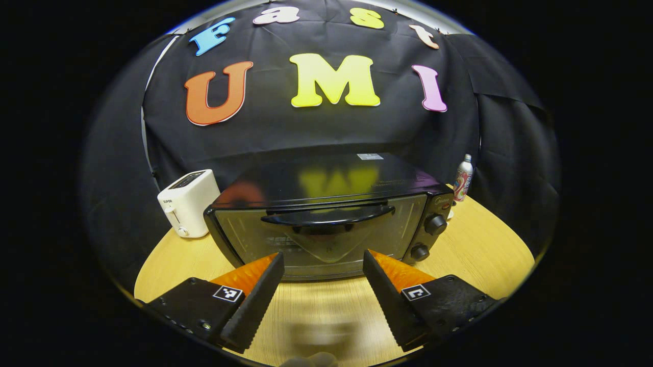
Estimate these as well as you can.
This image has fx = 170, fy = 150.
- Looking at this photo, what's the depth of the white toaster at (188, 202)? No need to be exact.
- 0.28 m
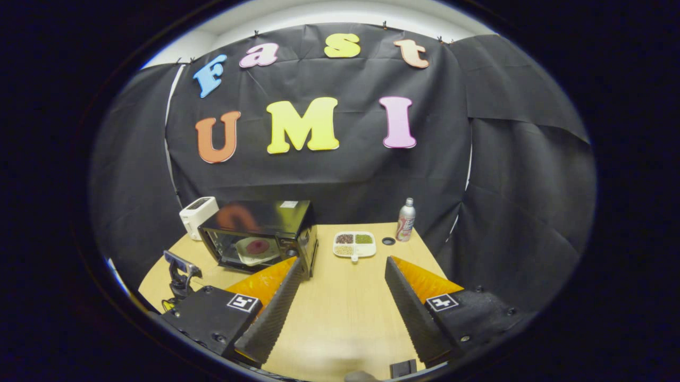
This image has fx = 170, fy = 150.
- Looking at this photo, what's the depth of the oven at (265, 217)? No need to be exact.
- 0.45 m
